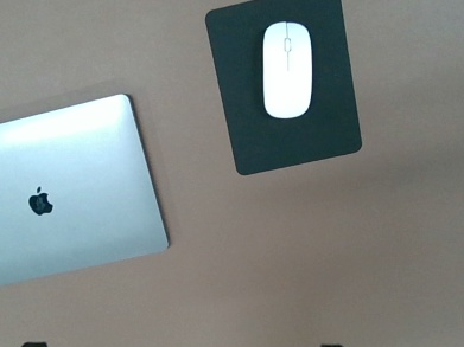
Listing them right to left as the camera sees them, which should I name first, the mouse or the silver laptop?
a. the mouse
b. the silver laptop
a. the mouse
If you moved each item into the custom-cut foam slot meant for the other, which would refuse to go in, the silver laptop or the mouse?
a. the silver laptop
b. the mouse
a. the silver laptop
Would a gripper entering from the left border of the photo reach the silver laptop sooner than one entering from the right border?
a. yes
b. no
a. yes
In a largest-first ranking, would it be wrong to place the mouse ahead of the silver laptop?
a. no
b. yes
b. yes
